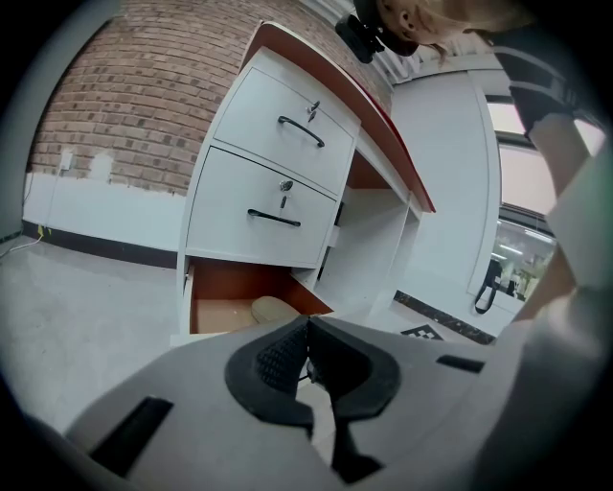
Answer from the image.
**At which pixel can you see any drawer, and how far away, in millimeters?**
231,289, 347 mm

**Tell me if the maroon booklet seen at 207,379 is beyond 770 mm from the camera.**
Can't see any maroon booklet.

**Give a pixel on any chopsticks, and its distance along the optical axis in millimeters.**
Not in view.

